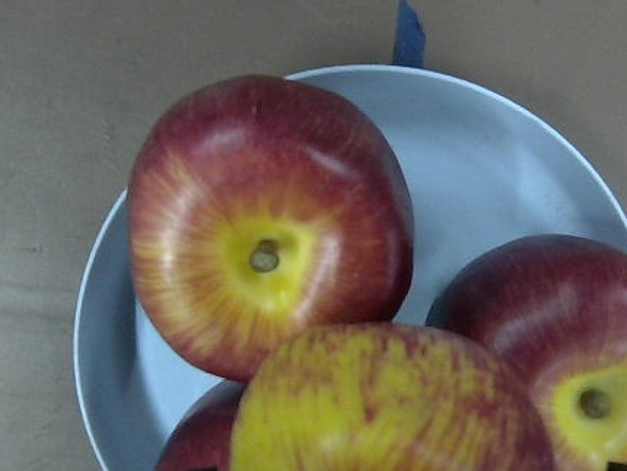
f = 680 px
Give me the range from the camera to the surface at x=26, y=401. 237 mm
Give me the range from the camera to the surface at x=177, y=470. 183 mm
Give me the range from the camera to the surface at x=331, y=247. 156 mm
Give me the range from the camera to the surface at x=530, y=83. 214 mm
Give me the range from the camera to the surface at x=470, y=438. 107 mm
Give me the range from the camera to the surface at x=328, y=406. 111 mm
